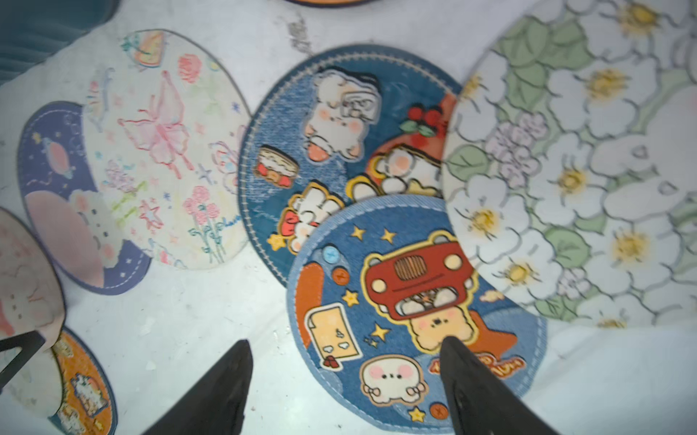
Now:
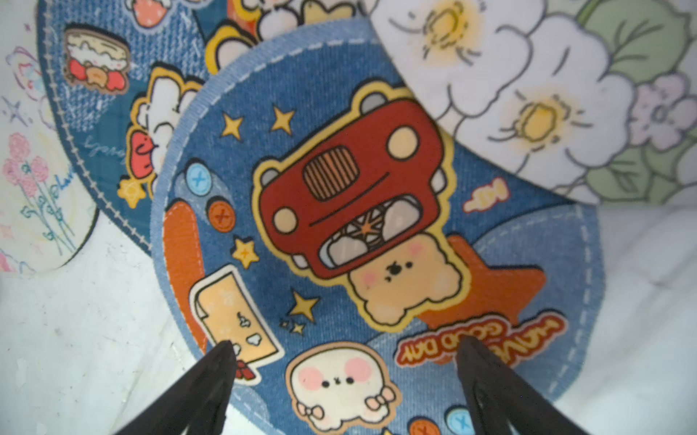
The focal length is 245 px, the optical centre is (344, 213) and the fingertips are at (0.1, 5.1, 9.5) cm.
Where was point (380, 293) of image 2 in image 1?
[426, 332]
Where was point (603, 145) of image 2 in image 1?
[545, 290]
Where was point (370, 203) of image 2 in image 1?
[430, 286]
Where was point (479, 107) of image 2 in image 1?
[490, 260]
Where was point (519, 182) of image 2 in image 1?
[504, 296]
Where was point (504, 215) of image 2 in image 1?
[500, 306]
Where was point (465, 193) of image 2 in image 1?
[481, 291]
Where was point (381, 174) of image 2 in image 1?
[438, 274]
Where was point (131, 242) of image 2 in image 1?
[265, 268]
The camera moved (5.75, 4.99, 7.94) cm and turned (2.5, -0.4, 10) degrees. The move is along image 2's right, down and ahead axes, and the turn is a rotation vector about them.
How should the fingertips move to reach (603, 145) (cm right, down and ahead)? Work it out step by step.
Same point in image 1: (545, 290)
Lens distortion: small, but non-square pixels can throw off triangulation
Depth ≈ 7.6 cm
Right of the camera = (x - centre x) · depth / focal length = (603 - 344) · 7.6 / 245 = 8.0 cm
Down from the camera = (y - centre y) · depth / focal length = (145 - 213) · 7.6 / 245 = -2.1 cm
From the fingertips = (right, down, depth) - fingertips = (8.0, -2.1, 7.6) - (0.1, 5.1, 9.5) = (7.9, -7.2, -1.9) cm
Between the fingers? no
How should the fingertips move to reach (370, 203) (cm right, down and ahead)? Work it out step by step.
Same point in image 1: (430, 286)
Lens distortion: small, but non-square pixels can throw off triangulation
Depth ≈ 9.6 cm
Right of the camera = (x - centre x) · depth / focal length = (370 - 344) · 9.6 / 245 = 1.0 cm
Down from the camera = (y - centre y) · depth / focal length = (203 - 213) · 9.6 / 245 = -0.4 cm
From the fingertips = (right, down, depth) - fingertips = (1.0, -0.4, 9.6) - (0.1, 5.1, 9.5) = (0.9, -5.5, 0.1) cm
Between the fingers? no
